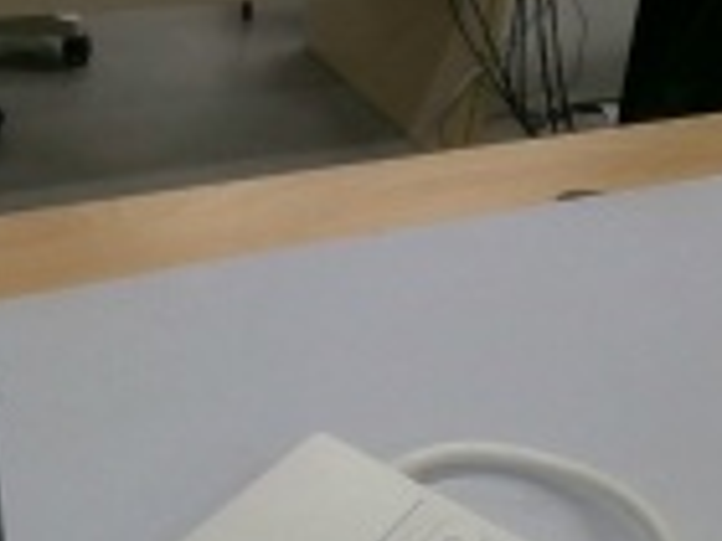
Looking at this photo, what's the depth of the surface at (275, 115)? About 1.94 m
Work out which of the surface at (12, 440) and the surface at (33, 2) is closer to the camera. The surface at (12, 440)
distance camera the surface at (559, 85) About 1.88 m
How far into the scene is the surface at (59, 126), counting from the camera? About 1.80 m
